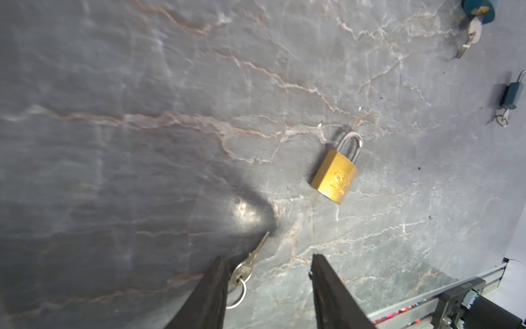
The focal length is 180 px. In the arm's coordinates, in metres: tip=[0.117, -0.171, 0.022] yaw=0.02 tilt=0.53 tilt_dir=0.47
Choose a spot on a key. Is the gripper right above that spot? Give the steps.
Key: at (243, 270)
Where the gripper would land: (253, 251)
Error right in the image: about -0.006 m
Error up in the image: about -0.009 m
Image right, in the arm's axes = (cos(yaw), sin(yaw)) = (cos(0.02), sin(0.02)) = (1.000, 0.020)
Image up, in the arm's axes = (-sin(yaw), cos(yaw)) = (-0.020, 1.000)
Move = error right * image right + error up * image up = -0.006 * (1.000, 0.020) + (-0.009) * (-0.020, 1.000) = (-0.006, -0.009) m
Target = tip + move = (0.117, -0.171) + (-0.006, -0.009) = (0.111, -0.180) m
Distance to move = sqrt((-0.006)^2 + (-0.009)^2) = 0.011 m
Lined up (within 0.02 m)? 0.011 < 0.02, so yes
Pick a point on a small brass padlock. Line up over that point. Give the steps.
Small brass padlock: at (337, 173)
Where the gripper would land: (253, 251)
Error right in the image: about 0.049 m
Error up in the image: about 0.040 m
Image right, in the arm's axes = (cos(yaw), sin(yaw)) = (cos(0.02), sin(0.02)) = (1.000, 0.020)
Image up, in the arm's axes = (-sin(yaw), cos(yaw)) = (-0.020, 1.000)
Move = error right * image right + error up * image up = 0.049 * (1.000, 0.020) + 0.040 * (-0.020, 1.000) = (0.048, 0.041) m
Target = tip + move = (0.117, -0.171) + (0.048, 0.041) = (0.165, -0.130) m
Distance to move = sqrt(0.048^2 + 0.041^2) = 0.063 m
Lined up to begin with (within 0.02 m)? 0.063 >= 0.02, so no
